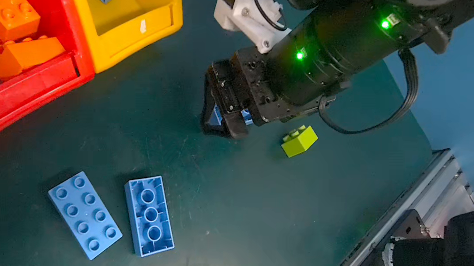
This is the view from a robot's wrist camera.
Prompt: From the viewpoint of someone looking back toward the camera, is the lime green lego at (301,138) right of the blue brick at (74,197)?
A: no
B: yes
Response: A

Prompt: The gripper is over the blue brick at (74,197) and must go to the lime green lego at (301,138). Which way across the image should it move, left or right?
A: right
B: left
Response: A

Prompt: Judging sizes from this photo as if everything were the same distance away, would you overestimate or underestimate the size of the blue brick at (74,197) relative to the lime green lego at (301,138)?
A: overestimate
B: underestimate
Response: A

